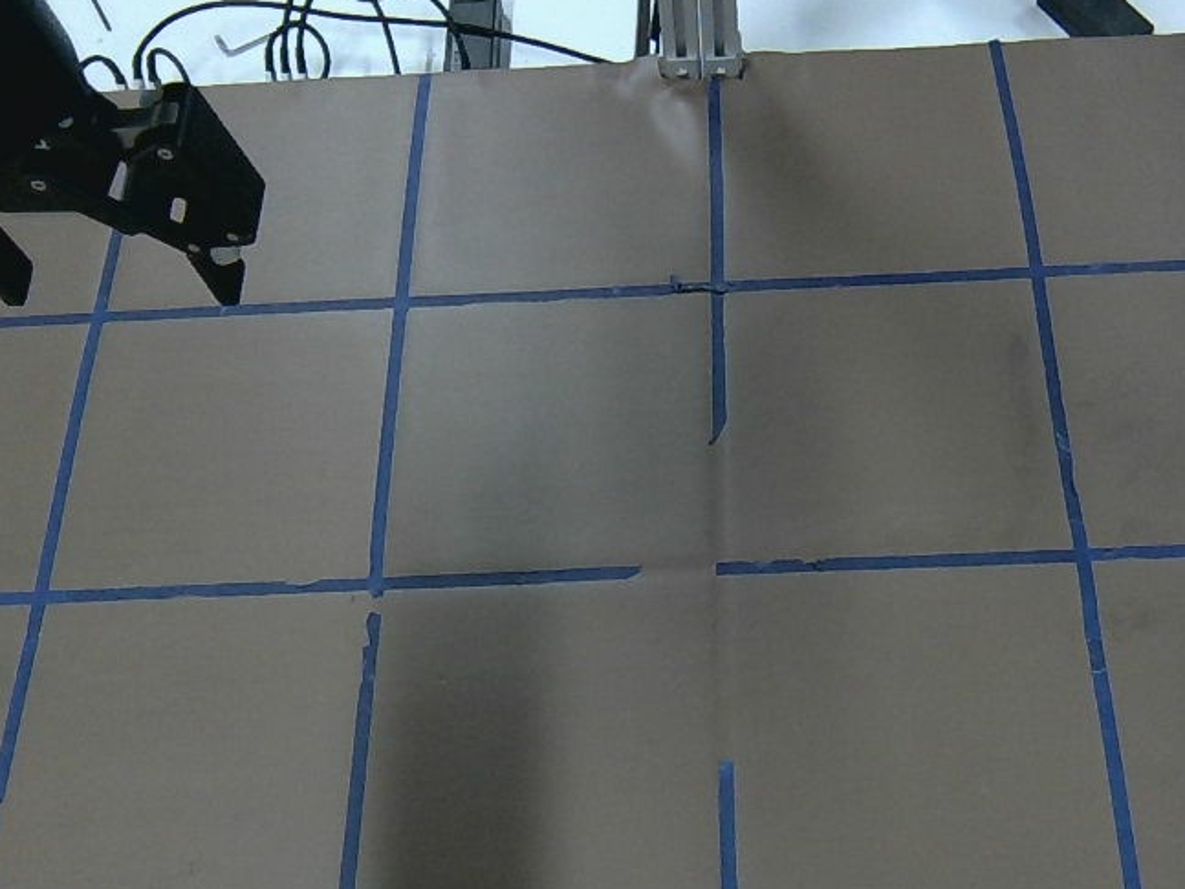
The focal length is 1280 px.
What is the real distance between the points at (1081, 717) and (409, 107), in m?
0.740
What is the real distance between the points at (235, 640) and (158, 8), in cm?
72.9
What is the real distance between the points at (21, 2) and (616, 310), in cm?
60.8
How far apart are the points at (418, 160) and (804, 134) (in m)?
0.317
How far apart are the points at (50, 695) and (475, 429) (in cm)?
34.3
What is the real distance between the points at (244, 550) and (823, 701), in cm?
42.2
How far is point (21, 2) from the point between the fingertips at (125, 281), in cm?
15.3
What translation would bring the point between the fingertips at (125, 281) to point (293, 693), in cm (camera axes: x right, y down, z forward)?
-3.3, 20.0, 33.0
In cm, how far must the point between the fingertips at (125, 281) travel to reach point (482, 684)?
39.0
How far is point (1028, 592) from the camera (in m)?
0.863
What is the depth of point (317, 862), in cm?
81.5
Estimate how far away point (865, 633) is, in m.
0.862
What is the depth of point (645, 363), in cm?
95.5
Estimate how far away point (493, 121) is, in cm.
106.4
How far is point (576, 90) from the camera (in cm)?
107.9
